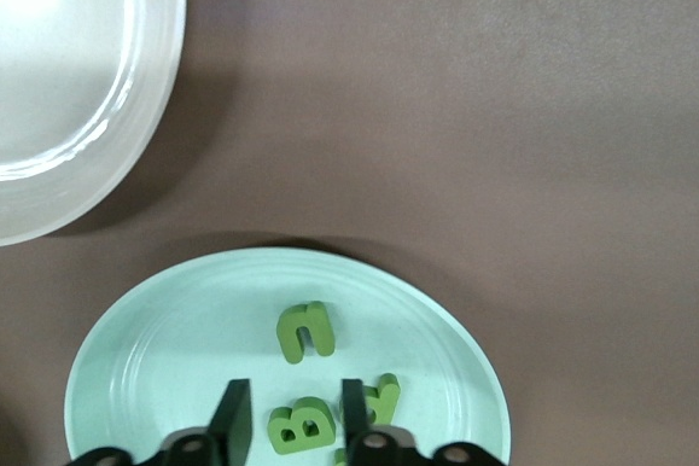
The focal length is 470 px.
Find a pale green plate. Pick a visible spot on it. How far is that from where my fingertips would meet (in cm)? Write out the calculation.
Where the fingertips would meet: pixel (295, 402), depth ~ 16.4 cm
Pale green plate: pixel (193, 330), depth ~ 21.5 cm
Forward = object depth - fingertip depth = 21.5 - 16.4 = 5.1 cm
Right of the fingertips ~ -5.0 cm
Down from the fingertips ~ -1.5 cm
Straight-line distance = sqrt(forward**2 + right**2 + down**2) = sqrt(5.1**2 + (-5.0)**2 + (-1.5)**2) = 7.3 cm
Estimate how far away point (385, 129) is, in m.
0.19
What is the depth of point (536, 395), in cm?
22.5
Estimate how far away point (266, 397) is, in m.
0.23
